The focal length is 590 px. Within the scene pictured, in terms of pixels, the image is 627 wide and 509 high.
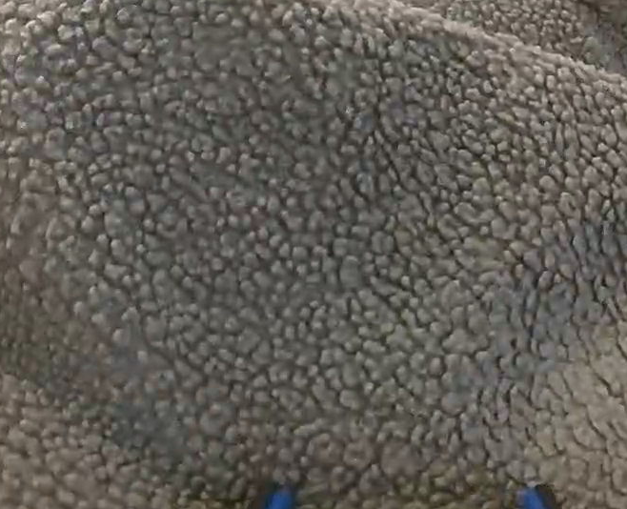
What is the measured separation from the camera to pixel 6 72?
103 millimetres

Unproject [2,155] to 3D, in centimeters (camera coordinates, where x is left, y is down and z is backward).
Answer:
(6.0, -2.1, -10.1)

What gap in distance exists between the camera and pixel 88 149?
4.15 inches

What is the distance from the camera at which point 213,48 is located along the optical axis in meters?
0.11

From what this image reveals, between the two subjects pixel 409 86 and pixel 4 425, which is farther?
pixel 409 86

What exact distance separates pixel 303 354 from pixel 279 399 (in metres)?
0.01

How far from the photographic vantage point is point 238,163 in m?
0.11

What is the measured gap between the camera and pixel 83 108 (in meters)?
0.11

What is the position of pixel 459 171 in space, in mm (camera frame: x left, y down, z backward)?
(-30, -18, -121)

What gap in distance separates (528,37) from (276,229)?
12.8 centimetres

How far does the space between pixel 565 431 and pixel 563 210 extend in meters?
0.05

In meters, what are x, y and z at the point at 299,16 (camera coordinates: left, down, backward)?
(0.004, -0.047, -0.111)

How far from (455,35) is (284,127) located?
0.04 m

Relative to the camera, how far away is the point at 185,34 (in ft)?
0.36

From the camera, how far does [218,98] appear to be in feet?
0.36

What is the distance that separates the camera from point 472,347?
0.12m

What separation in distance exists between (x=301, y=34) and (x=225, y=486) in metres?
0.09

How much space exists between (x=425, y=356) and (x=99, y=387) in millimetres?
66

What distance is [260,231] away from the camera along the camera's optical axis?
114 millimetres

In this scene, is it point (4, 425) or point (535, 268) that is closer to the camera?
point (4, 425)
